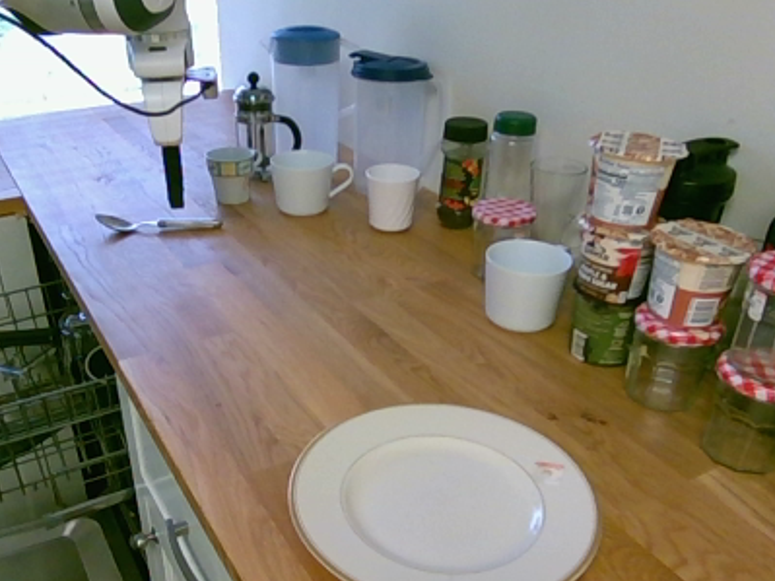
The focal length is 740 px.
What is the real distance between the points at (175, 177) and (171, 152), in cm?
3.6
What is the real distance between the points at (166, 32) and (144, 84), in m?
0.07
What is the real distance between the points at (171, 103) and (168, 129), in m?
0.03
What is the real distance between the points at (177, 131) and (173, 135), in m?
0.007
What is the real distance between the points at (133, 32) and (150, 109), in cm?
9.1
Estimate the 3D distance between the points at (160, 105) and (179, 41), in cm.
9.4
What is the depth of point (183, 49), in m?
0.93
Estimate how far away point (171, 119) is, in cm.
92.2
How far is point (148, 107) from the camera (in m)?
0.91
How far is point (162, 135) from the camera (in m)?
0.93
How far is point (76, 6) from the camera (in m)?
0.84
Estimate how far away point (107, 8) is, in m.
0.82
